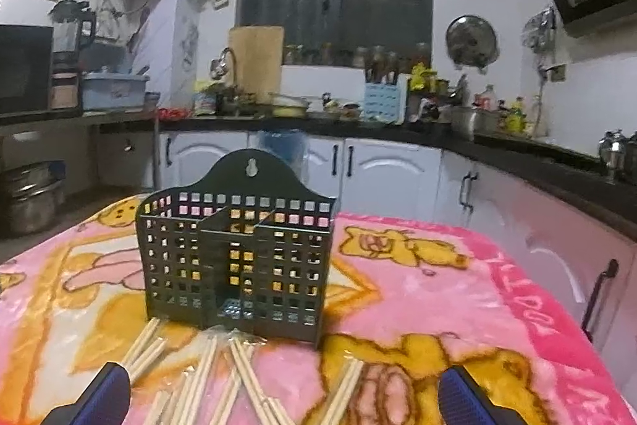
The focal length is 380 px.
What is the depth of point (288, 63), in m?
1.956
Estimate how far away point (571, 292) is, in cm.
45.5
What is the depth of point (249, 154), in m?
0.362
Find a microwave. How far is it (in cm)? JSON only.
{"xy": [12, 59], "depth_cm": 70.5}
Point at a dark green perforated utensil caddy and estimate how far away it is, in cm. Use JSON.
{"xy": [259, 249], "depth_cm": 31.5}
